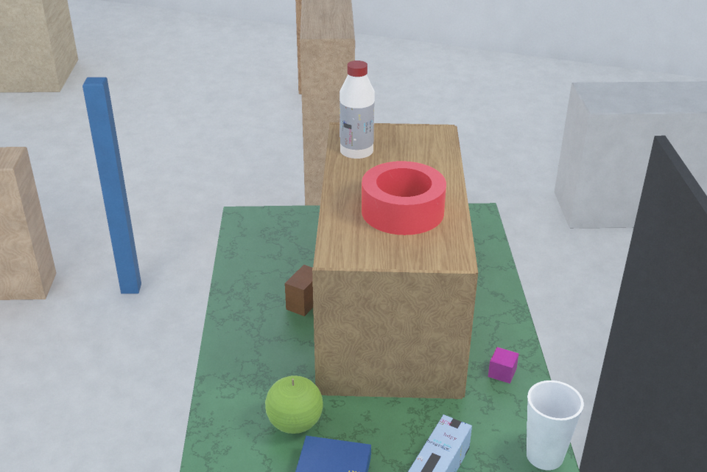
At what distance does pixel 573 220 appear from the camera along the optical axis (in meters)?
3.119

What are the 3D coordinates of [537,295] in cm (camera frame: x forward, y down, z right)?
(282.5, 19.2, 59.5)

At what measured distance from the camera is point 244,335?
52.55 inches

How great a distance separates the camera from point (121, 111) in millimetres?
3889

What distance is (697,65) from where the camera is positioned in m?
4.196

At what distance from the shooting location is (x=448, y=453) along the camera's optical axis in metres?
1.085

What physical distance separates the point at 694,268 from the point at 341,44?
1225 millimetres

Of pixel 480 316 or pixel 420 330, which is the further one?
pixel 480 316

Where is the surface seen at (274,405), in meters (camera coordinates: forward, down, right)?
(1.137, 0.220, -0.103)

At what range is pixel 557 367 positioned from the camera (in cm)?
254.7

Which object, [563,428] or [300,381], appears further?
[300,381]

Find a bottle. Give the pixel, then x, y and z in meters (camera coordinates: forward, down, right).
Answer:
(356, 112), at (1.297, -0.183, 0.005)

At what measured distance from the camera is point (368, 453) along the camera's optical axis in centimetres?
111.1

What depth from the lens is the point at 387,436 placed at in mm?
1167

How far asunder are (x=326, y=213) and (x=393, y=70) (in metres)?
3.163

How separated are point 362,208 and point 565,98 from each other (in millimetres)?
3043

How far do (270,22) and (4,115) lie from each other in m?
1.567

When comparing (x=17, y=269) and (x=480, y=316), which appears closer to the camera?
(x=480, y=316)

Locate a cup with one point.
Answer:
(549, 431)
